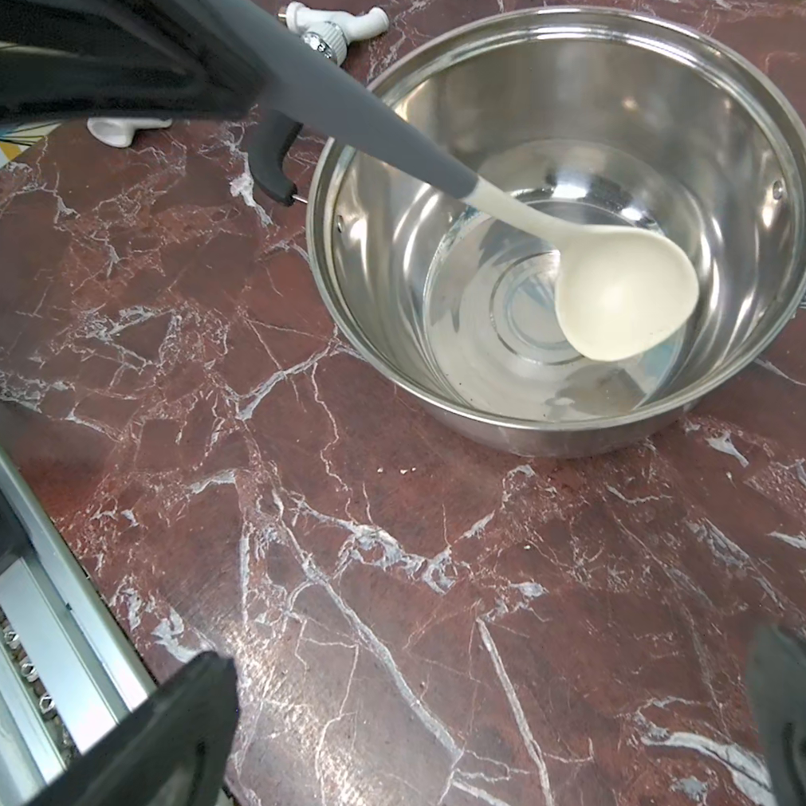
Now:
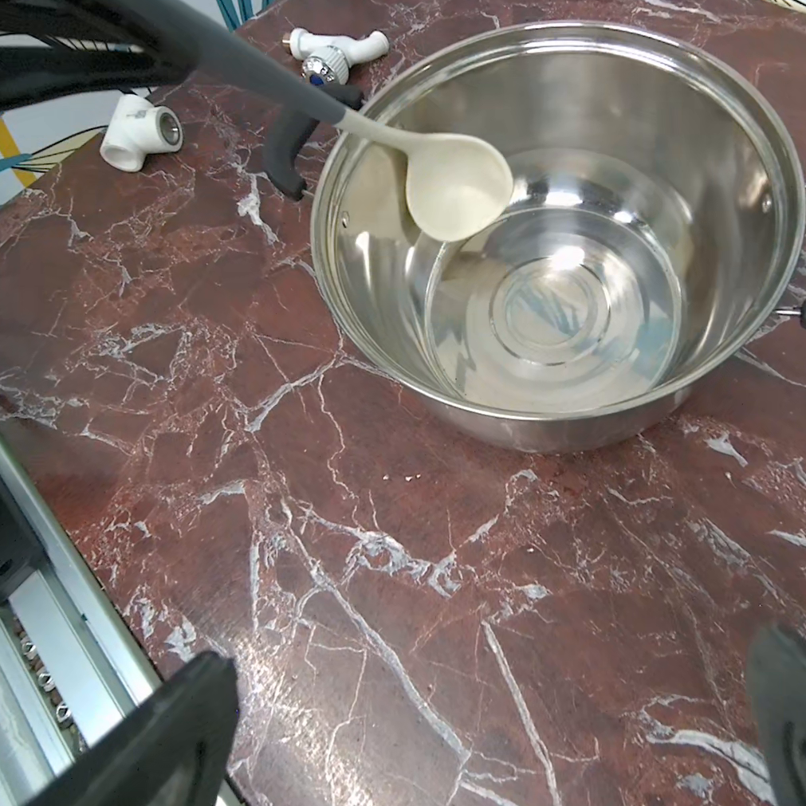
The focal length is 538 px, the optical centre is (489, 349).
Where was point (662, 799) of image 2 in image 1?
[655, 801]
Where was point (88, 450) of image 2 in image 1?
[73, 435]
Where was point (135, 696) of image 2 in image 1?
[123, 689]
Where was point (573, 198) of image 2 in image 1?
[580, 192]
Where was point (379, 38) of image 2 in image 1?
[379, 15]
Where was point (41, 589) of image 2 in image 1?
[25, 577]
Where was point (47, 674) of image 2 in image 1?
[30, 665]
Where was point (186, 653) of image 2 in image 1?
[175, 646]
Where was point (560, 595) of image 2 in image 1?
[556, 594]
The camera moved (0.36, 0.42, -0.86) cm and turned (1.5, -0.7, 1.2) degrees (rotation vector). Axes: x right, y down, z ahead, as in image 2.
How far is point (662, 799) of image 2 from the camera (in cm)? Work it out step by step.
Same point in image 1: (655, 801)
Lens distortion: small, but non-square pixels can throw off triangulation
Depth: about 26.0 cm
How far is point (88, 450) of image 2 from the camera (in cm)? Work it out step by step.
Same point in image 1: (73, 435)
Lens distortion: small
Corrected for the turn = (73, 435) rotated by (-1.5, 0.7, -1.2) degrees = (83, 457)
Shift in y = 457 - 450 = 7 px, too small to triangulate
Depth: about 38.7 cm
